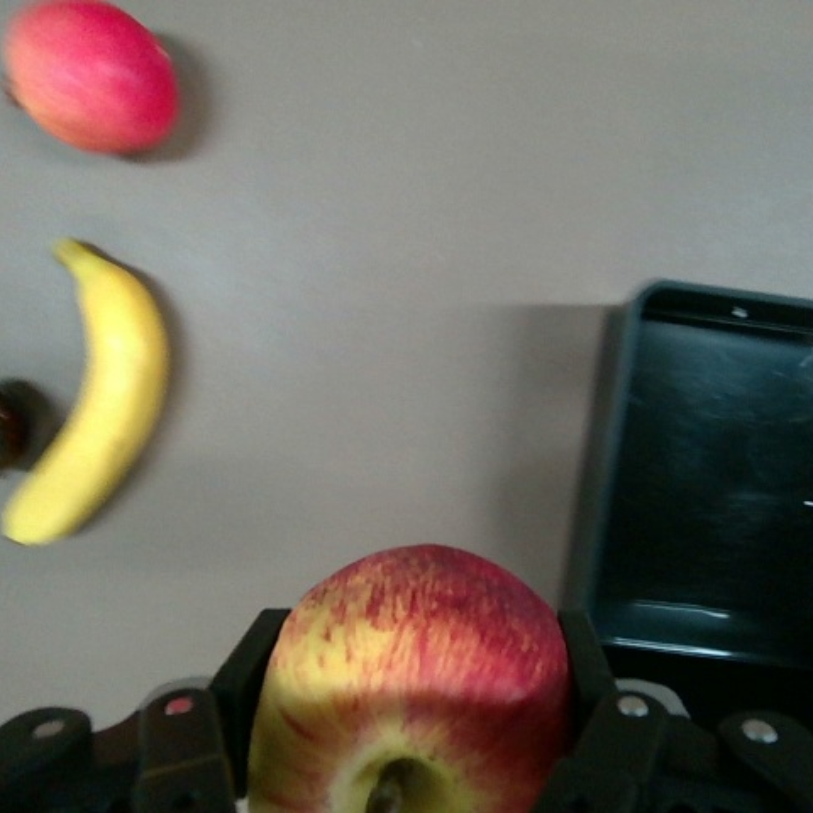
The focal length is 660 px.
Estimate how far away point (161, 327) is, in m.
0.406
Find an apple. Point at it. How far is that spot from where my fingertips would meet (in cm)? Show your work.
Where the fingertips would meet: at (423, 661), depth ≈ 16.4 cm
Apple: at (410, 678), depth ≈ 11.8 cm
Ahead = object depth - fingertip depth = 11.8 - 16.4 = -4.6 cm
Right of the fingertips ≈ 0.1 cm
Down from the fingertips ≈ -1.4 cm
Distance = √(ahead² + right² + down²) = √((-4.6)² + 0.1² + (-1.4)²) = 4.8 cm
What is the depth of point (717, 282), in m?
0.401
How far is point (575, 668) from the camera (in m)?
0.130
